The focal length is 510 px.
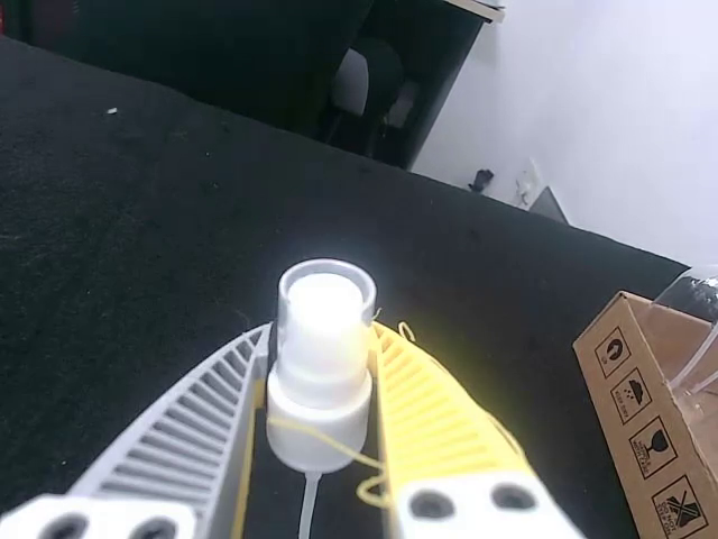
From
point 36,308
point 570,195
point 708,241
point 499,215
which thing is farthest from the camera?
point 570,195

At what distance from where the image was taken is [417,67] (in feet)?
4.942

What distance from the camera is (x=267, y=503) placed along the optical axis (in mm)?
199

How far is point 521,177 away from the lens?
1529 mm

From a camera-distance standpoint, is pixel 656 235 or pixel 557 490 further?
pixel 656 235

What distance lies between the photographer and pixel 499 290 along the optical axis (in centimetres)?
35.4

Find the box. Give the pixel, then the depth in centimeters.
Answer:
(656, 405), 25.5 centimeters

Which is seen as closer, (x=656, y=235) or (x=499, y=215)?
(x=499, y=215)

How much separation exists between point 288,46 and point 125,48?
0.193m

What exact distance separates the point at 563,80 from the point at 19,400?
1.464 metres

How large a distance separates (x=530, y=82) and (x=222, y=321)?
1.414 metres

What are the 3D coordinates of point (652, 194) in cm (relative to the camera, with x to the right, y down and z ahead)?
(60.4, -13.1, 100.5)

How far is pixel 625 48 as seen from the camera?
45.11 inches

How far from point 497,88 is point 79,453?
1.516m

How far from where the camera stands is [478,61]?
57.67 inches

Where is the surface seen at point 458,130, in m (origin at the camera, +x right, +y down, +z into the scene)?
(0.360, -0.417, 1.627)

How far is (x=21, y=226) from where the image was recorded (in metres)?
0.260

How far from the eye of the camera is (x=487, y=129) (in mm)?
1579
